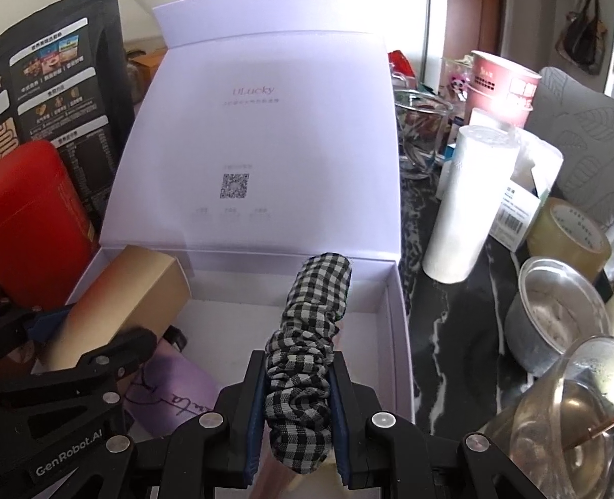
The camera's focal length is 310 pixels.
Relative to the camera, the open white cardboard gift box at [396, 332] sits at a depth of 0.168 meters.
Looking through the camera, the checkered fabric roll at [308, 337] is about 0.110 meters away.
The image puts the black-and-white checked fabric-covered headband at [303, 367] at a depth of 0.100 meters.
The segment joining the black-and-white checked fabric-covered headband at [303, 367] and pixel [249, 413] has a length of 0.028 meters.
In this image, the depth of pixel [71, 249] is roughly 0.185 meters.
